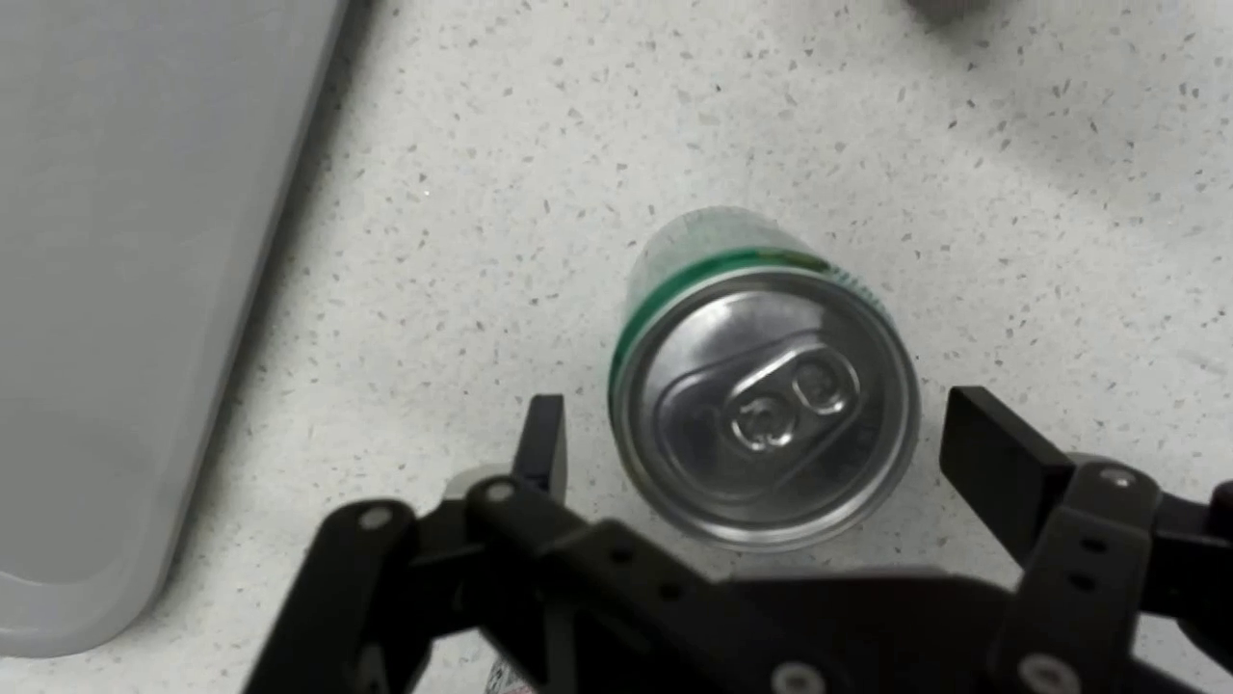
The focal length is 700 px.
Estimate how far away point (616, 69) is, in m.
0.207
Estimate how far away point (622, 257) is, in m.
0.222
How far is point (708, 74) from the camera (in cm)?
20.6
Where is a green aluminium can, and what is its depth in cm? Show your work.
Location: (764, 396)
Edge pixels: (666, 516), (837, 268)
Size in pixels = sqrt((837 - 666)^2 + (516 - 268)^2) = 301 px
Actual size: about 5.6 cm
Depth = focal length * actual size / size in pixels = 700 * 5.6 / 301 = 13.0 cm
